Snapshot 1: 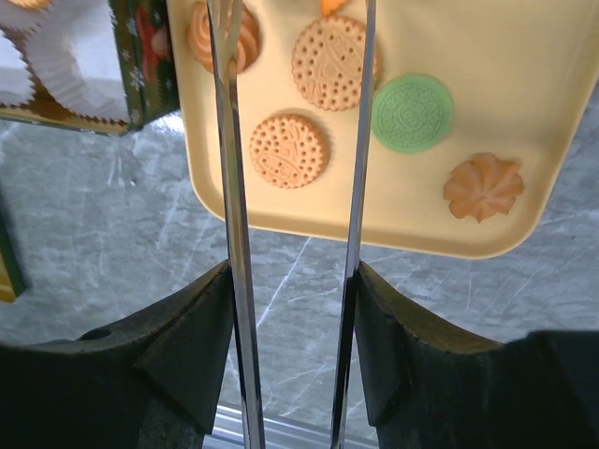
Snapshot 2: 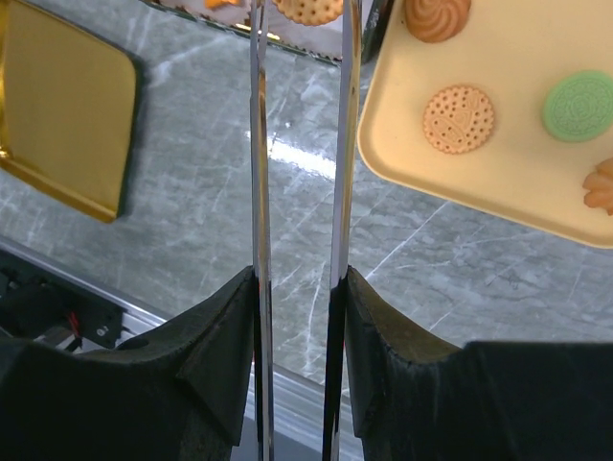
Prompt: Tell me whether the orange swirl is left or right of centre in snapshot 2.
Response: Right.

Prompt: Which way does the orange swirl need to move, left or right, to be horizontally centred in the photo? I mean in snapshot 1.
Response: Right.

